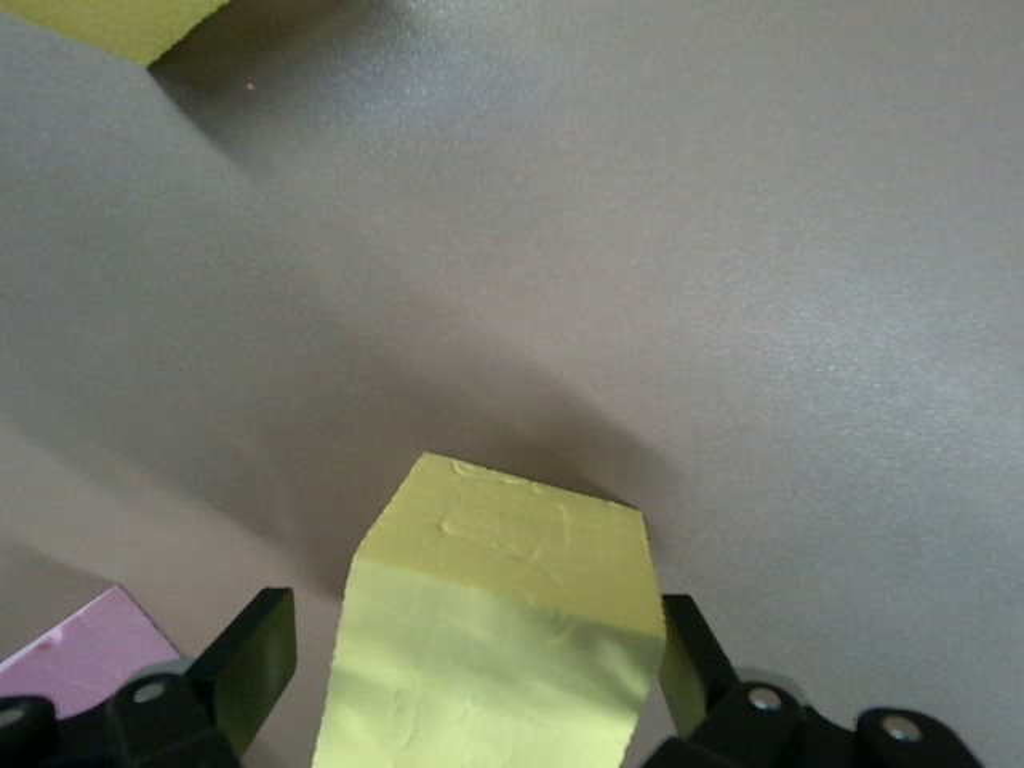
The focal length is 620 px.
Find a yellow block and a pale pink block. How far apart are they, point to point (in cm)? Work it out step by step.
Yellow block: at (503, 628), depth ≈ 12.0 cm
Pale pink block: at (87, 656), depth ≈ 17.9 cm
Offset in the image plane ≈ 12.6 cm
Depth offset = 17.9 − 12.0 = 5.9 cm
Total distance = √(offset in the image plane² + depth offset²) = √(12.6² + 5.9²) = 13.9 cm
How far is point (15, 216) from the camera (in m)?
0.17
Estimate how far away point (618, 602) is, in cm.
12.6
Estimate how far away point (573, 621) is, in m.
0.12
